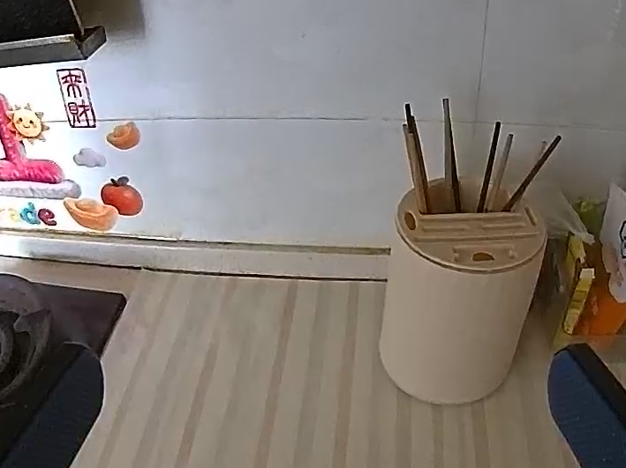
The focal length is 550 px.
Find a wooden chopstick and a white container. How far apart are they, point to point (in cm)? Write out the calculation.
Wooden chopstick: pixel (511, 200), depth ≈ 49.1 cm
White container: pixel (462, 276), depth ≈ 42.5 cm
Offset across the image ≈ 8.8 cm
Depth offset = 49.1 - 42.5 = 6.6 cm
Distance = √(offset across the image² + depth offset²) = √(8.8² + 6.6²) = 11.0 cm
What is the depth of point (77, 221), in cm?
68.6
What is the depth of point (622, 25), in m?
0.480
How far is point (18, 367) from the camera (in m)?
0.523
